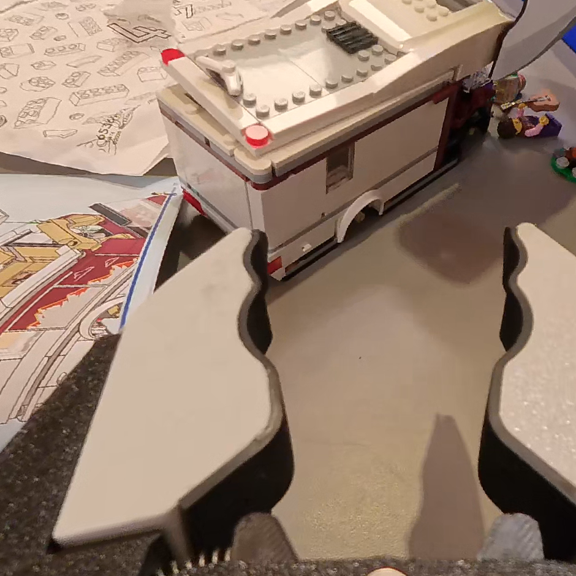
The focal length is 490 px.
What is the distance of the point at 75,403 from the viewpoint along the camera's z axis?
86 millimetres

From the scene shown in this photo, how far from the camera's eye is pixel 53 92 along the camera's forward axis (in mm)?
306

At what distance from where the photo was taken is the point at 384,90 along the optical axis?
18.9cm

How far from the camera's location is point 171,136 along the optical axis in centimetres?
21.2

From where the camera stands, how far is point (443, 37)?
0.20 m

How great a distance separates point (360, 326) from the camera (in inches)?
8.35

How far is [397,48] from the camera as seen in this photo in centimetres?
19.9
